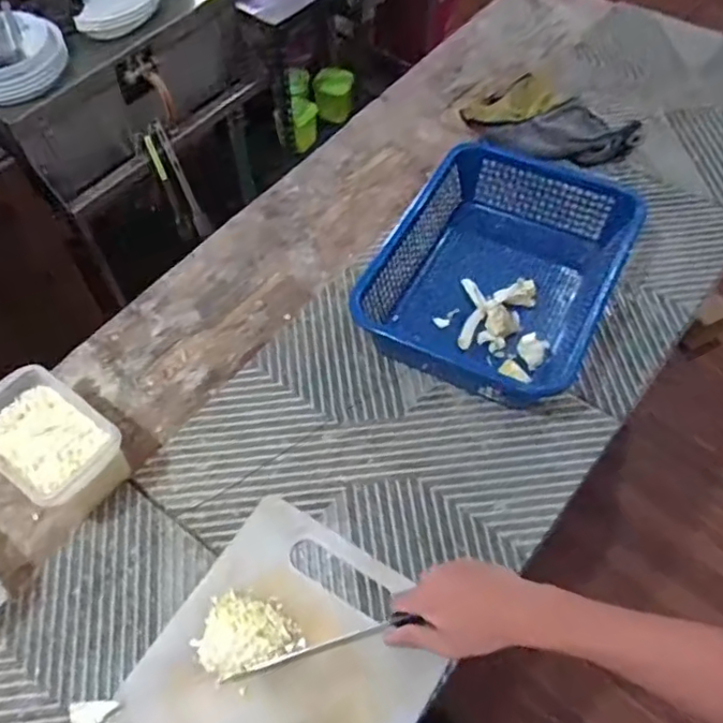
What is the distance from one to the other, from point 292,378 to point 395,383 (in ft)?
0.41

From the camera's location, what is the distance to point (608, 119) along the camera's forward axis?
981 millimetres

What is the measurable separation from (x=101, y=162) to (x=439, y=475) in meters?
1.03

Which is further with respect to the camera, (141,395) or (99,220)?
(99,220)

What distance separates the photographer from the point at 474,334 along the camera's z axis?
0.77 m

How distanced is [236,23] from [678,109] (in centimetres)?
91.4

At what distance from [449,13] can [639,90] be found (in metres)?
1.32

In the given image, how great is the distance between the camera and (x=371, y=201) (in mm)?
923

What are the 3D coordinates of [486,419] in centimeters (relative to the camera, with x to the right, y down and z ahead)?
(14.3, 6.9, 72.1)

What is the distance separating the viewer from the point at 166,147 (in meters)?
1.37

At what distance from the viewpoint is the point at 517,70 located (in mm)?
1098

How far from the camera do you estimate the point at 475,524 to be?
2.151ft

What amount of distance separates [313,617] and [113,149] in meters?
1.10

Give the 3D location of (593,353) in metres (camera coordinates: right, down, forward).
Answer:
(0.277, -0.007, 0.764)

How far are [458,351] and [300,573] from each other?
32.4cm

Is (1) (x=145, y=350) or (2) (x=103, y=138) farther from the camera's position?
(2) (x=103, y=138)

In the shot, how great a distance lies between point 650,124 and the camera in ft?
3.17

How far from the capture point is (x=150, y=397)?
0.75 m

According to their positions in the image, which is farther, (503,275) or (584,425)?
(503,275)

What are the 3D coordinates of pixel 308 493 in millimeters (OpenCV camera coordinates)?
(-59, 147, 674)

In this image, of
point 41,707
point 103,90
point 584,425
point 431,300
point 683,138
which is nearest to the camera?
point 41,707

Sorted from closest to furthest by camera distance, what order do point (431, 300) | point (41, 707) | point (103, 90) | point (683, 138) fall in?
point (41, 707) < point (431, 300) < point (683, 138) < point (103, 90)

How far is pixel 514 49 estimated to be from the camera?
43.36 inches
